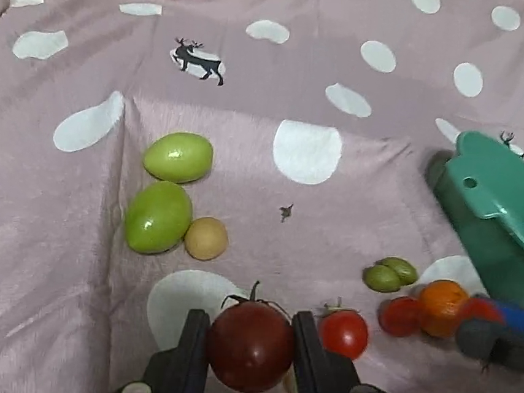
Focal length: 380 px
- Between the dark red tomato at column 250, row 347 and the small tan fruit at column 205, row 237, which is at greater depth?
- The small tan fruit.
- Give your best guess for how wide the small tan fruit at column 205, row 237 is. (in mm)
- 28 mm.
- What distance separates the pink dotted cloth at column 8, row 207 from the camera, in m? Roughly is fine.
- 0.21 m.
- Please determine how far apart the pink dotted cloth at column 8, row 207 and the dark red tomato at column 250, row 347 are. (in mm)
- 198 mm.
